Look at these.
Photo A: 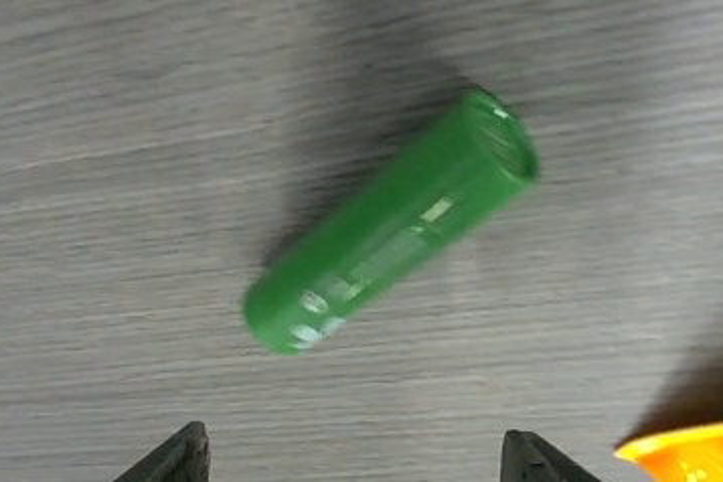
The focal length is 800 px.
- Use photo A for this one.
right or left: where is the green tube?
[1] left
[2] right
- [2]
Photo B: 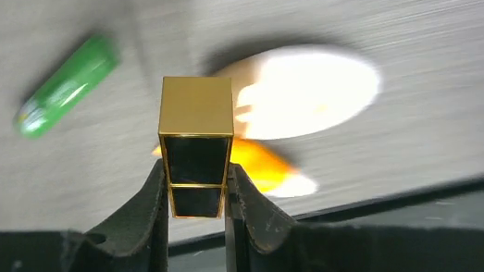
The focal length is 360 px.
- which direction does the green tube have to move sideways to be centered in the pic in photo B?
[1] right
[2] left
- [1]
